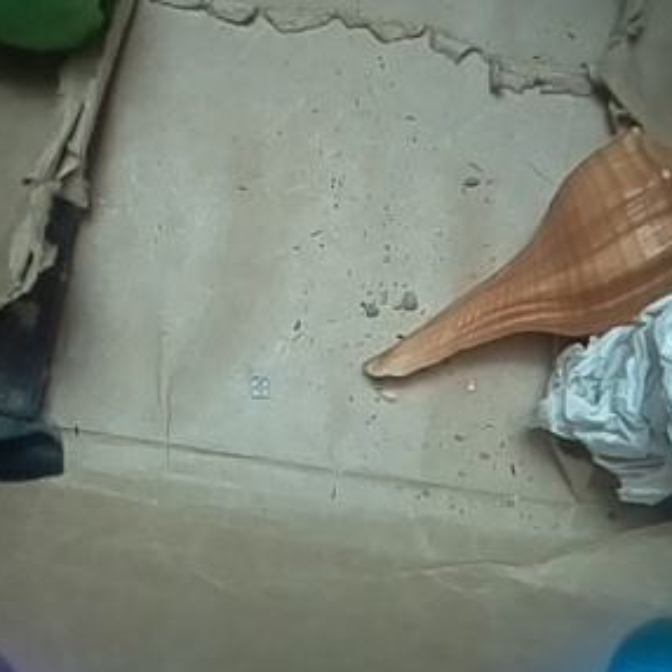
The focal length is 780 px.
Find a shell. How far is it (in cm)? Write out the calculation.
Pixel: (647, 212)
Edge pixels: (548, 215), (620, 323)
Span in pixels = sqrt((620 - 548)^2 + (323 - 215)^2) = 130 px
Real span: about 2.4 cm
Distance from the camera = focal length * real span / span in pixels = 780 * 2.4 / 130 = 14.4 cm
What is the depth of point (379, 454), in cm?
15.2
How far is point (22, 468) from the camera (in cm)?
14.6
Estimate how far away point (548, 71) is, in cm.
16.1
